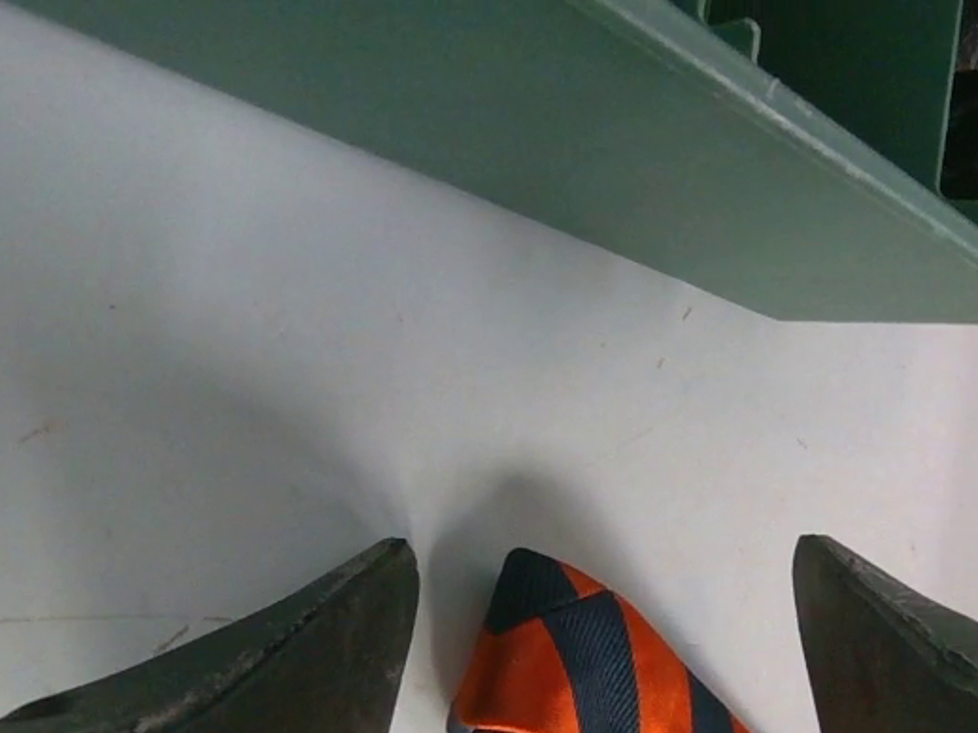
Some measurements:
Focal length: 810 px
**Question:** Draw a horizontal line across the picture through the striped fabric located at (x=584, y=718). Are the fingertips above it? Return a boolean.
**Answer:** True

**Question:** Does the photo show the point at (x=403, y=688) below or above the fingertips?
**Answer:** Below

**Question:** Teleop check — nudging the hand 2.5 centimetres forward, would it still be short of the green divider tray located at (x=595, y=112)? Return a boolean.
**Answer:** False

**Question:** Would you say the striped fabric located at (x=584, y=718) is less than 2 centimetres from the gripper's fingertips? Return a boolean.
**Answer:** False

